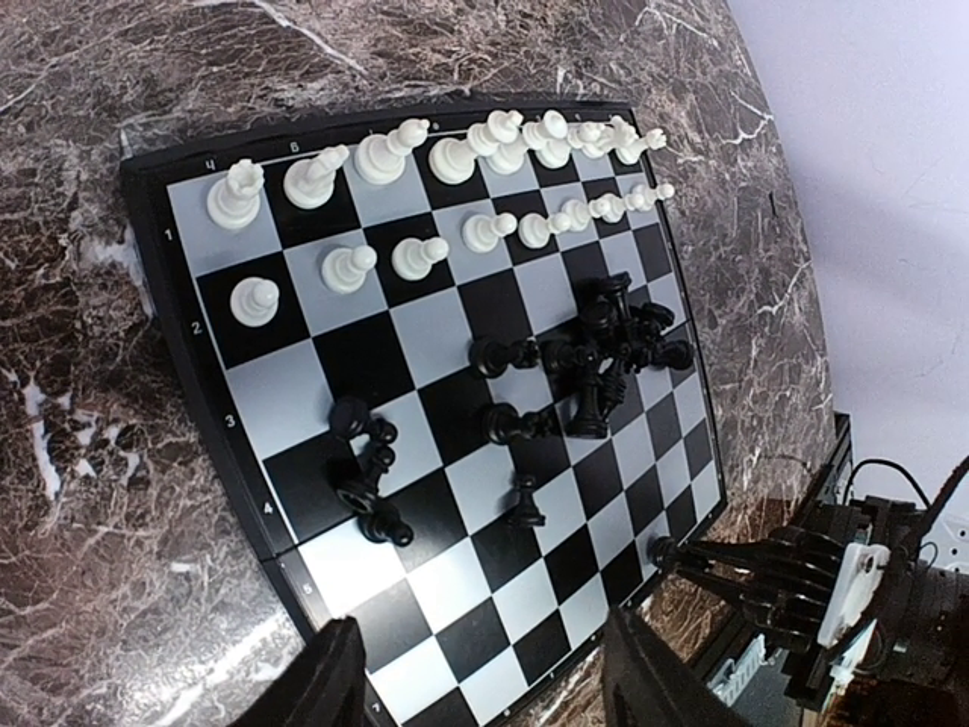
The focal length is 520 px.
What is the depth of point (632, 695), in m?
0.076
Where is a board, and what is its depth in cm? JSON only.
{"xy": [476, 614], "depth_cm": 20.5}
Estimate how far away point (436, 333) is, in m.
0.200
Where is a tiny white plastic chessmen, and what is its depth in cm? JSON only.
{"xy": [253, 302], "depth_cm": 15.2}
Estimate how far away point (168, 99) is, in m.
0.154
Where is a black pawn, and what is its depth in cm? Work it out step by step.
Pixel: (523, 515)
Opposite edges: (525, 528), (530, 475)
Size in the image = √((530 − 525)² + (528 − 475)²) = 53 px
Real size ≈ 2.3 cm
Depth = focal length × real size / size in the image = 520 × 2.3 / 53 = 22.6 cm
